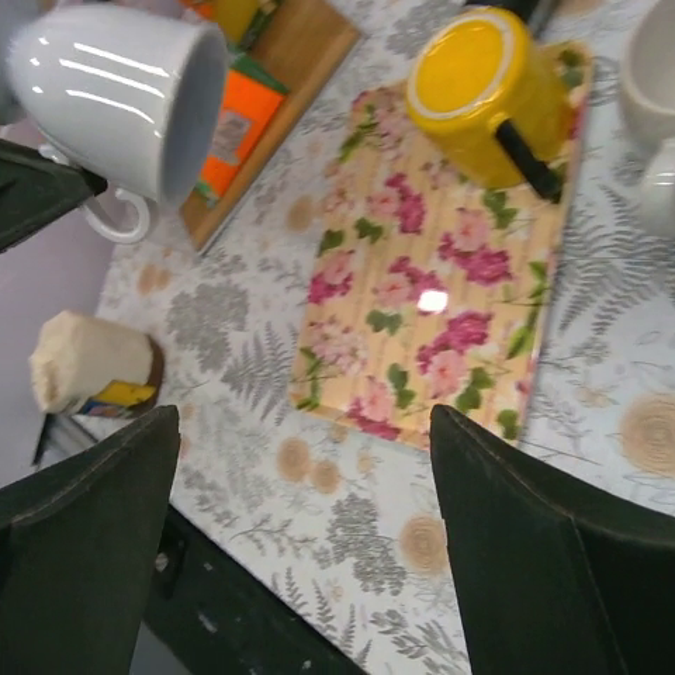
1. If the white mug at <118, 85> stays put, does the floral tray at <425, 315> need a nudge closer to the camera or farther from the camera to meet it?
closer
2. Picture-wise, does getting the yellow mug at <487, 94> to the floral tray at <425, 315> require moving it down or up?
down
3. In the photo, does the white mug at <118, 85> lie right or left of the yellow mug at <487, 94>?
left
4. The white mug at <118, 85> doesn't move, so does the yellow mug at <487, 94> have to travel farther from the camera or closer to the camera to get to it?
closer
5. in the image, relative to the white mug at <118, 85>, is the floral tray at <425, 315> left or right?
right
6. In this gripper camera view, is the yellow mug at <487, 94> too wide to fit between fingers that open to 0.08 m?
yes
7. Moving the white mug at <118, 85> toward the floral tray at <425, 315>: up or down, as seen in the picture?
down
